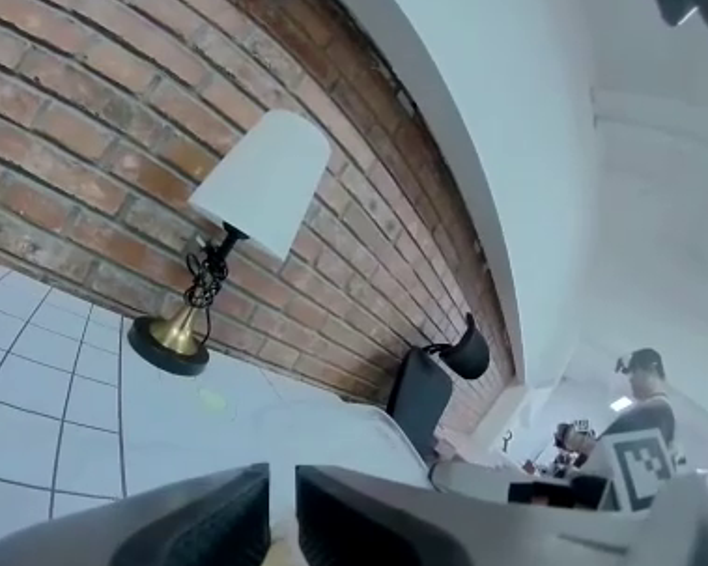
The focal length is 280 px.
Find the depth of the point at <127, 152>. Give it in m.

0.322m.

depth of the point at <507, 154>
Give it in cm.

76.6cm.

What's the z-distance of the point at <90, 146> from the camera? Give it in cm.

28.1cm.

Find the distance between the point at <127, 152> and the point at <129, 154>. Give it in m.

0.004m.

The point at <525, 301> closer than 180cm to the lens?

Yes.

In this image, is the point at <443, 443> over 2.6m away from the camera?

No.

